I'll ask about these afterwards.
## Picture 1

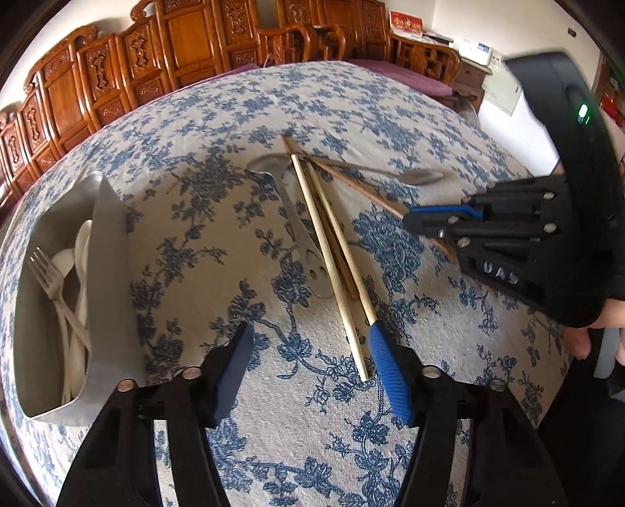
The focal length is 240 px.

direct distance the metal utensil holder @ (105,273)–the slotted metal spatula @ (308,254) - 14 centimeters
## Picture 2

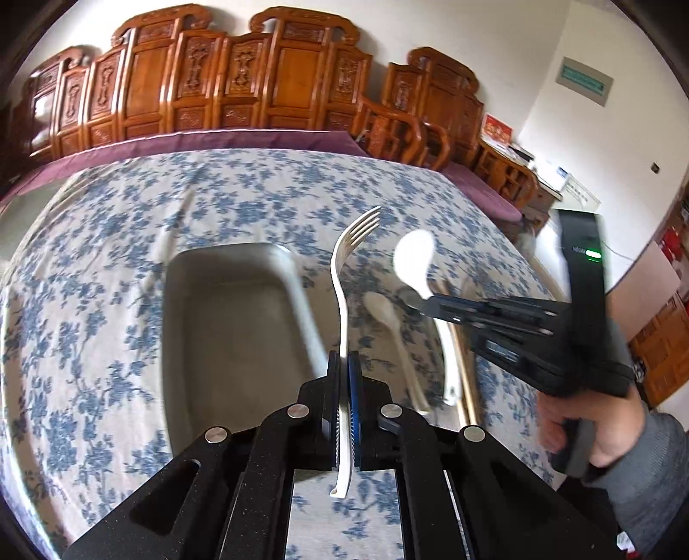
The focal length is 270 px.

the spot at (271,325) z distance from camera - 25 centimeters
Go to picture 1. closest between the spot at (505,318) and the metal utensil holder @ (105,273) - The metal utensil holder @ (105,273)
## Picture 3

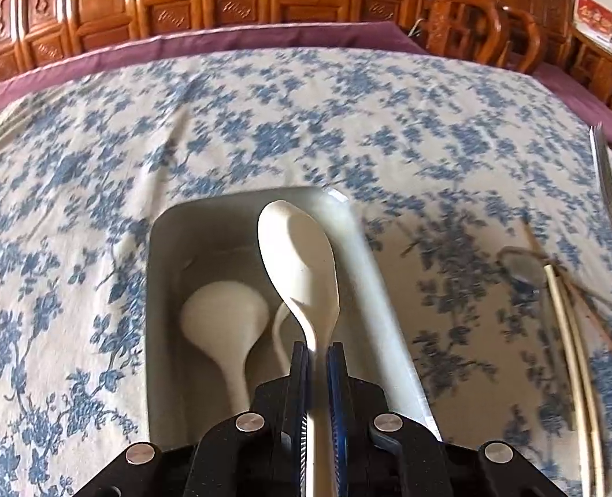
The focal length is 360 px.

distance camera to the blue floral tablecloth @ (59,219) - 27 centimeters
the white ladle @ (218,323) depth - 19 centimeters
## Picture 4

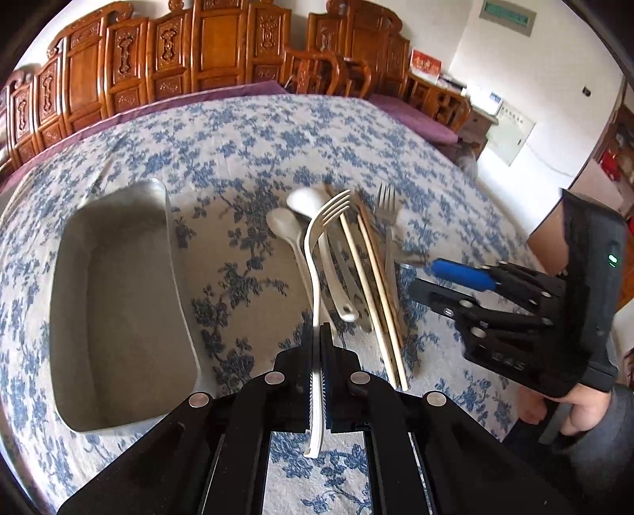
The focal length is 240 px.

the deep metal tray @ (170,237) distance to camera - 16 centimeters
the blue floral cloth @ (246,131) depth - 37 centimeters
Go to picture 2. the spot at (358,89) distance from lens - 101 centimeters
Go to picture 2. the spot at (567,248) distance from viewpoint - 10 centimeters
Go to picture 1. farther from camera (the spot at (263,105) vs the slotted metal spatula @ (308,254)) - The spot at (263,105)
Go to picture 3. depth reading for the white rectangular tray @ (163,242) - 20 centimeters
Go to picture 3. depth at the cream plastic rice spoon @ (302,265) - 13 centimeters
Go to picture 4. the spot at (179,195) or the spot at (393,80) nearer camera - The spot at (179,195)
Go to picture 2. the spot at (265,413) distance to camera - 20 centimeters
